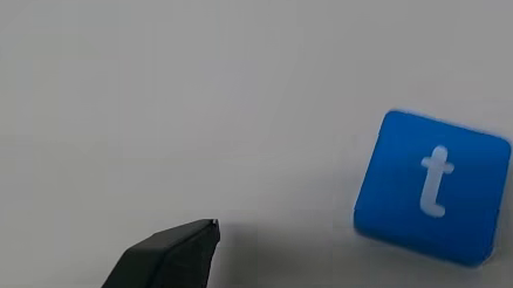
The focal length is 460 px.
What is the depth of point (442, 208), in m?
0.102
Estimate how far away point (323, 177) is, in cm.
11.5
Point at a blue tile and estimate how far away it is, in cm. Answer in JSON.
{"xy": [430, 196], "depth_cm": 10.3}
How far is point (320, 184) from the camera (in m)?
0.114
